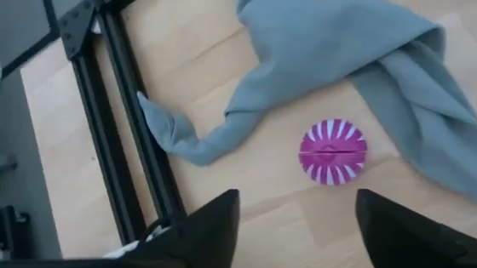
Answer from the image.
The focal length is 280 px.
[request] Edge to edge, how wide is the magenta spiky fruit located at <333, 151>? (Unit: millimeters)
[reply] 52 millimeters
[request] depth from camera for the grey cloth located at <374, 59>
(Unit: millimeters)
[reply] 222 millimeters
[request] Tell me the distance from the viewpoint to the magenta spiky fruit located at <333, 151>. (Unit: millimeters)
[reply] 209 millimeters
